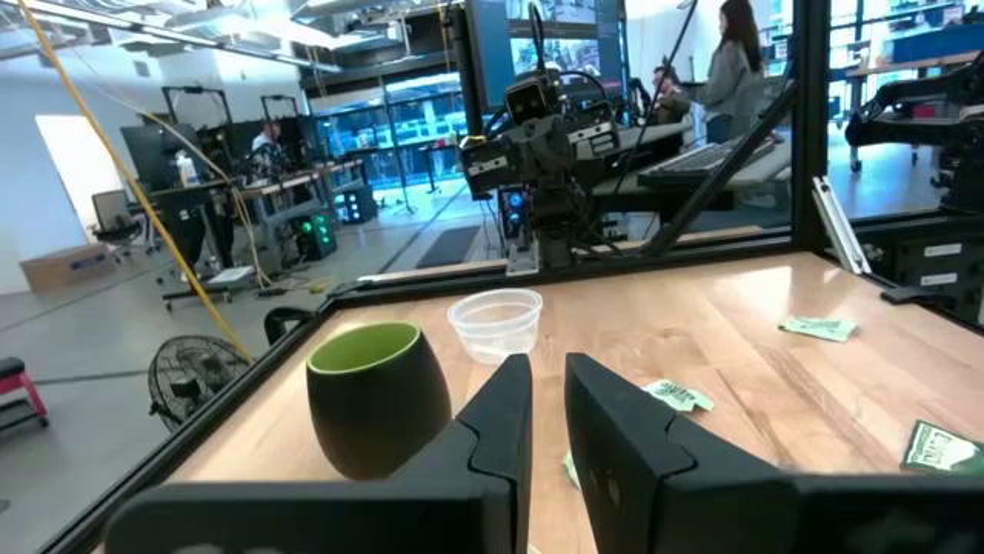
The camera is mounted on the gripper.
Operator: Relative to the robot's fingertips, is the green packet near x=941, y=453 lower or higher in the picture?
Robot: lower
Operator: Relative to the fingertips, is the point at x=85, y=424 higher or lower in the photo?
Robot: lower
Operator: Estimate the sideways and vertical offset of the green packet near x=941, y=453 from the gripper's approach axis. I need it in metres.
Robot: right: 0.272 and down: 0.153
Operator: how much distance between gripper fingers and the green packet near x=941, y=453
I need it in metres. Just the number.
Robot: 0.351
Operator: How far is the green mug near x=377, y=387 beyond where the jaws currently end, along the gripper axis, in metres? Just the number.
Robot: 0.192
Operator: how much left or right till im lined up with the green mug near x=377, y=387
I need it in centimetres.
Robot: left: 9.0
